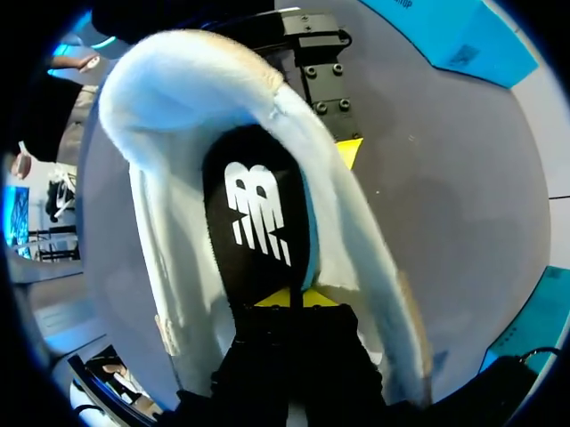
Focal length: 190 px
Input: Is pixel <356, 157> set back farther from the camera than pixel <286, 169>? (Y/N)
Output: Y
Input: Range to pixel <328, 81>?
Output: 0.072 m
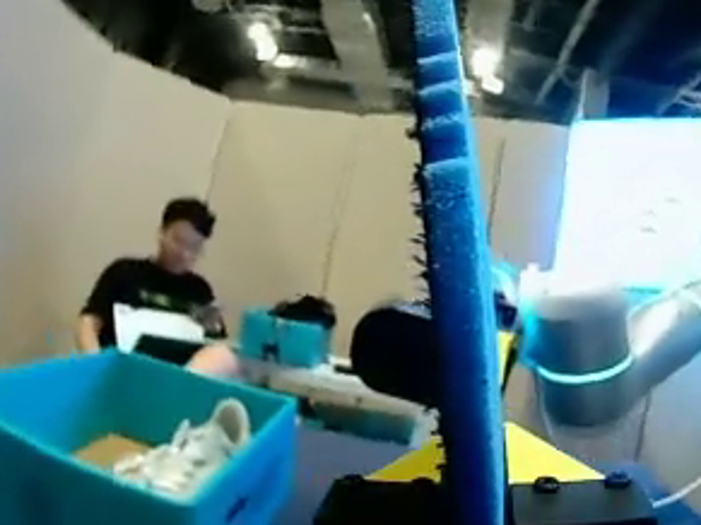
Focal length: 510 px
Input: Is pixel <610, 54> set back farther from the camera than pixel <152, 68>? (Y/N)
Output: Y
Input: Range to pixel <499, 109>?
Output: 6.435 m
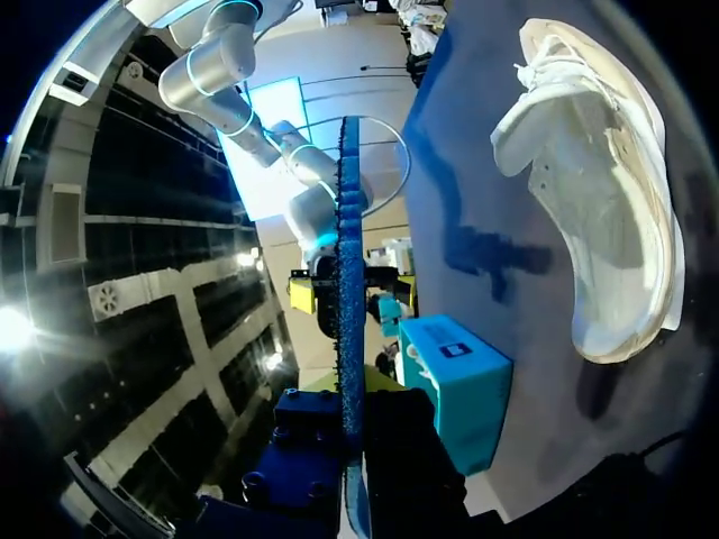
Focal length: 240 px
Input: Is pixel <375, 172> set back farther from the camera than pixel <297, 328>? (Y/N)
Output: N
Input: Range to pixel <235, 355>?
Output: 4.918 m
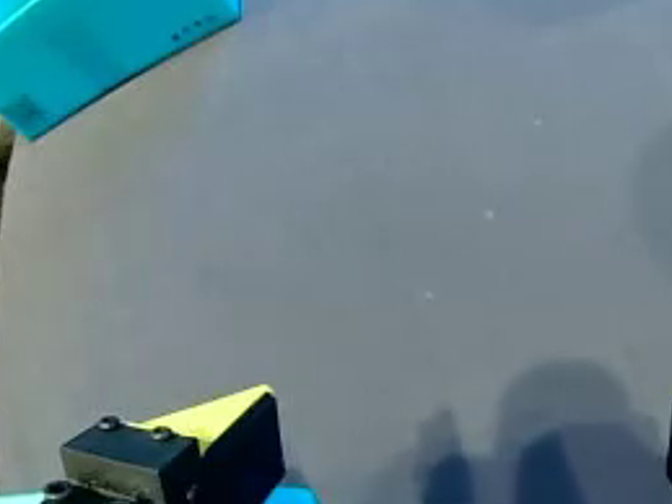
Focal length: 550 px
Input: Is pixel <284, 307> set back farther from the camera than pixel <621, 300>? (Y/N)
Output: Y
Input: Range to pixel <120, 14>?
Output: 0.455 m
